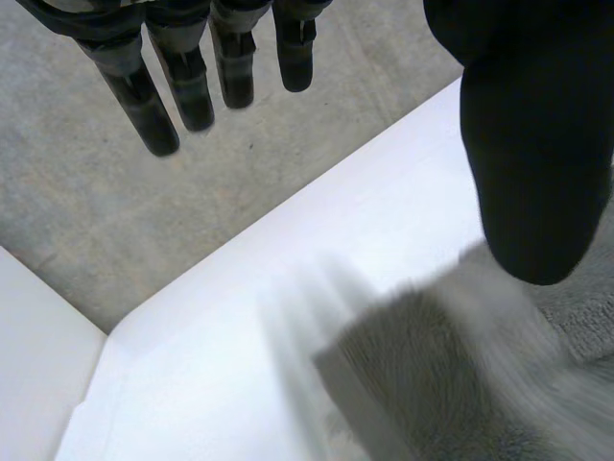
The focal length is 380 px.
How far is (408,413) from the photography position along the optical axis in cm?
19.1

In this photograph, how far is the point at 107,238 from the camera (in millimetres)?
567

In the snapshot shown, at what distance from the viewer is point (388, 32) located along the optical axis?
1.813ft

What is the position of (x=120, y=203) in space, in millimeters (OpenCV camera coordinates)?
(-276, -45, 553)

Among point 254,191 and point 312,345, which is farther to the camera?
point 254,191

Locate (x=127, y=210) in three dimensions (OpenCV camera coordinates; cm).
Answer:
(-26.9, -3.4, 55.9)

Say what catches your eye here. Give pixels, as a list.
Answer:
- towel [432,385]

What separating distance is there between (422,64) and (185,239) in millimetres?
460

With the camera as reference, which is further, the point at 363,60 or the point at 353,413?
the point at 363,60

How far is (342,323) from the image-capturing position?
0.955 feet

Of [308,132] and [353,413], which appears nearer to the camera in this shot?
[353,413]

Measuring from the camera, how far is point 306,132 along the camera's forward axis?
580 millimetres

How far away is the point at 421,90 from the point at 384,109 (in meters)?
0.07

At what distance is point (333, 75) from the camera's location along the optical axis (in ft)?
1.84

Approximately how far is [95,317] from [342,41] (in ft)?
1.89

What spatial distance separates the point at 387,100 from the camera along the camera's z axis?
58.9 centimetres

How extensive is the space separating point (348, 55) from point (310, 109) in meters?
0.10

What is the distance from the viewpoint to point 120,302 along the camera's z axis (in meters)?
0.61
